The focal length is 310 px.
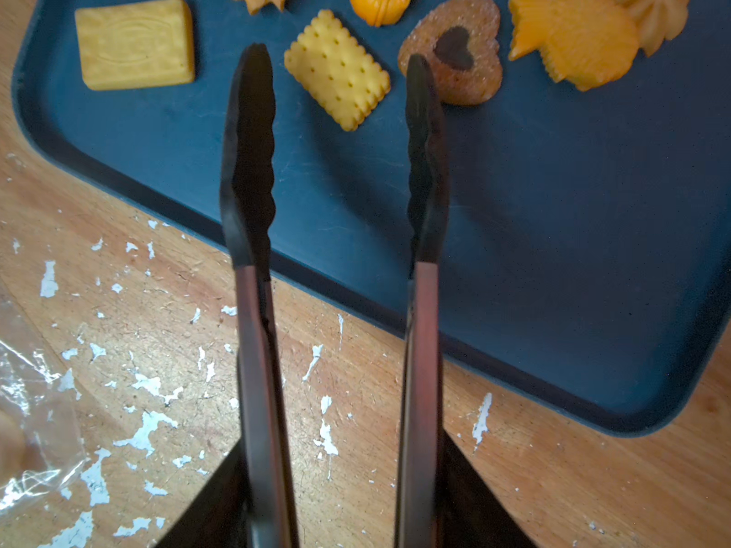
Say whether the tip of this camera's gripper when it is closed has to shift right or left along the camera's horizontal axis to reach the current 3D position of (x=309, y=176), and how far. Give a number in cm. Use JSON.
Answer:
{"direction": "left", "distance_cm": 2.4}

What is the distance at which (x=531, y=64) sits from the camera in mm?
168

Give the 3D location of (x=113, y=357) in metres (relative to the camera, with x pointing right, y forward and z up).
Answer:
(-0.142, 0.164, -0.044)

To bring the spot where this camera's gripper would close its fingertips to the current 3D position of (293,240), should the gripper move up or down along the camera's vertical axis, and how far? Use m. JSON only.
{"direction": "up", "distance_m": 0.066}

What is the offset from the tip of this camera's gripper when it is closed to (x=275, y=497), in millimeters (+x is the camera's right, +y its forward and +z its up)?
(-13, -30, 4)

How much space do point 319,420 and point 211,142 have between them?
15.5cm

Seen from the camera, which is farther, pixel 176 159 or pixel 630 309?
pixel 630 309

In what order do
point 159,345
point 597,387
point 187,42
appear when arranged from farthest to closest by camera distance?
point 597,387 → point 159,345 → point 187,42

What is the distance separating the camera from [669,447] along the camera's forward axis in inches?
7.75

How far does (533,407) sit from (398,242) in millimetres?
121

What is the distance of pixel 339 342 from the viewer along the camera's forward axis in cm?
17.5

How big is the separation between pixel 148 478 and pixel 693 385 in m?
0.30

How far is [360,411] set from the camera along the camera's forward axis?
17.9cm

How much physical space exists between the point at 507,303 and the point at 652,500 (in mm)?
145

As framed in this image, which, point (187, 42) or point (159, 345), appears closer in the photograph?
point (187, 42)

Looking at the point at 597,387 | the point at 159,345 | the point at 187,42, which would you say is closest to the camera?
the point at 187,42

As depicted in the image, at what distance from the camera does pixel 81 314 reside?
0.527 ft

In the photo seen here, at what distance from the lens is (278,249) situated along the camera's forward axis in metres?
0.17

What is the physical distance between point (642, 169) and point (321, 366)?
204mm

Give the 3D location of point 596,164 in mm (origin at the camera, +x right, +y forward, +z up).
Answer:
(125, 176, 56)

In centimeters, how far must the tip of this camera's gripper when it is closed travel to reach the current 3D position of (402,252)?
9.9

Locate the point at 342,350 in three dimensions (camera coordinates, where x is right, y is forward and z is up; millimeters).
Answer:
(-14, 175, -40)

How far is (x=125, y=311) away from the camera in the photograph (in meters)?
0.16

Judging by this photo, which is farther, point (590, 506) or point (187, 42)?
point (590, 506)

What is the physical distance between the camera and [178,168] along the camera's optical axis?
0.16 m

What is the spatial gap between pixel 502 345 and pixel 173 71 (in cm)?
21.9

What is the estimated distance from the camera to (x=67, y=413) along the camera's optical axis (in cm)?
16.3
